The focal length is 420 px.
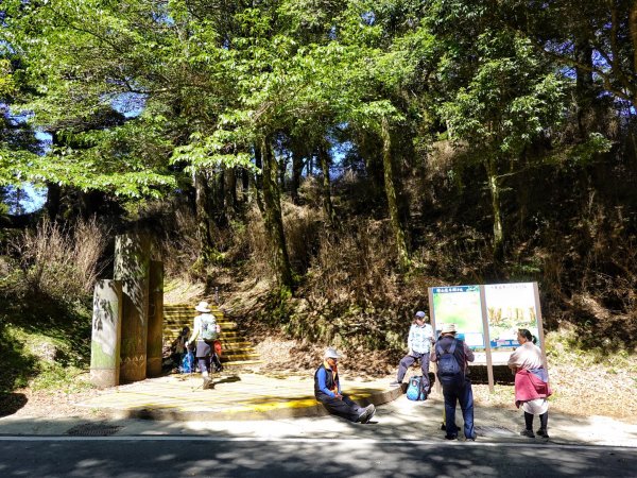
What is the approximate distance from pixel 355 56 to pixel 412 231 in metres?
8.51

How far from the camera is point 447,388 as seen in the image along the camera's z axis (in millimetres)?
5555

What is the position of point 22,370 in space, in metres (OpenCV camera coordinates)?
(-6.07, 2.69, 8.53)

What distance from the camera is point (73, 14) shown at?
9492mm

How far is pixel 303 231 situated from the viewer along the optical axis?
17.8 m

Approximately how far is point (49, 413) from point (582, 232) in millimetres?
14210

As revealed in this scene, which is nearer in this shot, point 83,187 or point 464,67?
point 83,187

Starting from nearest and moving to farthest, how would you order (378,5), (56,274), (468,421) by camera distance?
(468,421) < (56,274) < (378,5)

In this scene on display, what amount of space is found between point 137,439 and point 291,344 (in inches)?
284

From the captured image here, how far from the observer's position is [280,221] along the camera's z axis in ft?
47.0

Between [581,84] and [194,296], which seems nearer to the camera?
[581,84]

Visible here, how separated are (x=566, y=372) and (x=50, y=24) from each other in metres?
13.9

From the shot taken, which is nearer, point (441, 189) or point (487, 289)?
point (487, 289)

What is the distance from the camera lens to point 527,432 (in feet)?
20.1

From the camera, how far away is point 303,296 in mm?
14086

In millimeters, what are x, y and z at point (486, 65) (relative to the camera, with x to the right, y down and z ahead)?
(4481, -4622, 11062)

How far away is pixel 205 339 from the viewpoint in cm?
870

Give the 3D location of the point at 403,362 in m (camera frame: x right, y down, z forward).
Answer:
(1.76, 2.54, 8.55)

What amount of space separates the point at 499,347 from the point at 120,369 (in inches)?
313

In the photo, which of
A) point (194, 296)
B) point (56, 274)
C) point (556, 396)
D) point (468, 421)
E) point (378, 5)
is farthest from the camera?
point (194, 296)

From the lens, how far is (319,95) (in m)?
10.1

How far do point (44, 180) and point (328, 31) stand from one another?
10.5 metres

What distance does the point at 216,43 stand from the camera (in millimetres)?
12562
